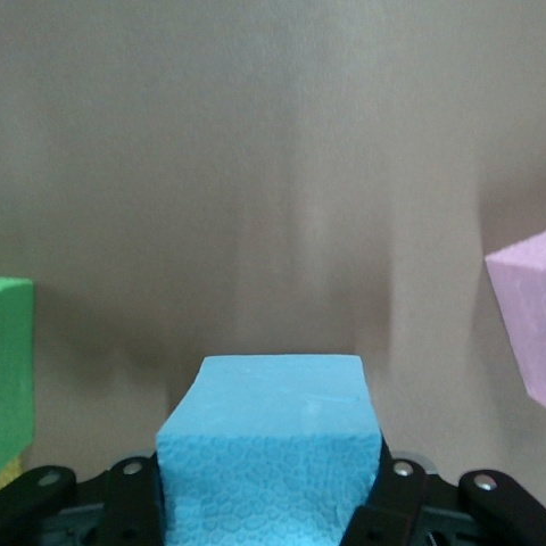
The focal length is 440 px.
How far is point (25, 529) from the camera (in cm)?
9.4
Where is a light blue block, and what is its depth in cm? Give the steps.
Position in the image: (271, 443)
Edge pixels: (158, 450), (379, 450)
Apparent span = 379 - 158 = 221 px
Actual span ≈ 5.7 cm
Depth = focal length × actual span / apparent span = 440 × 5.7 / 221 = 11.3 cm
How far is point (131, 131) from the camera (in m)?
0.155
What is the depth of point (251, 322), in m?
0.167
